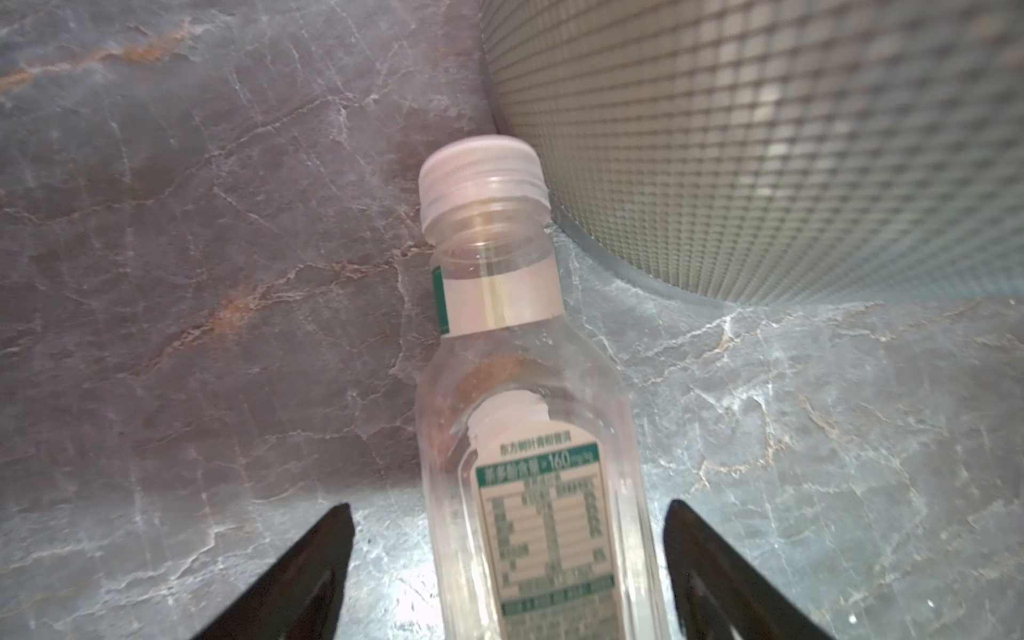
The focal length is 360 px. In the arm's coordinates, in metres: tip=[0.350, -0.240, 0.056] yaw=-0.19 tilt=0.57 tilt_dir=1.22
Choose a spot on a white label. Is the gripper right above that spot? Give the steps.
White label: at (538, 478)
Going straight down, the gripper lands at: (505, 526)
Gap right in the image ≈ 0.006 m
Gap up in the image ≈ 0.015 m
Image right, in the arm's axes = (cos(yaw), sin(yaw)) = (cos(-0.19), sin(-0.19)) = (0.982, -0.189)
Image up, in the arm's axes = (-sin(yaw), cos(yaw)) = (0.189, 0.982)
Move = gap right * image right + gap up * image up = 0.006 * (0.982, -0.189) + 0.015 * (0.189, 0.982) = (0.009, 0.014) m
Target = tip + move = (0.350, -0.240) + (0.009, 0.014) = (0.359, -0.226) m
Distance to move = sqrt(0.009^2 + 0.014^2) = 0.017 m
Lined up (within 0.02 m)? 0.017 < 0.02, so yes
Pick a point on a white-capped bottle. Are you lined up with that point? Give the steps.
White-capped bottle: at (524, 425)
Going straight down, the gripper lands at: (505, 526)
Gap right in the image ≈ 0.003 m
Gap up in the image ≈ 0.026 m
Image right, in the arm's axes = (cos(yaw), sin(yaw)) = (cos(-0.19), sin(-0.19)) = (0.982, -0.189)
Image up, in the arm's axes = (-sin(yaw), cos(yaw)) = (0.189, 0.982)
Move = gap right * image right + gap up * image up = 0.003 * (0.982, -0.189) + 0.026 * (0.189, 0.982) = (0.008, 0.025) m
Target = tip + move = (0.350, -0.240) + (0.008, 0.025) = (0.358, -0.215) m
Distance to move = sqrt(0.008^2 + 0.025^2) = 0.026 m
Lined up (within 0.02 m)? 0.026 >= 0.02, so no
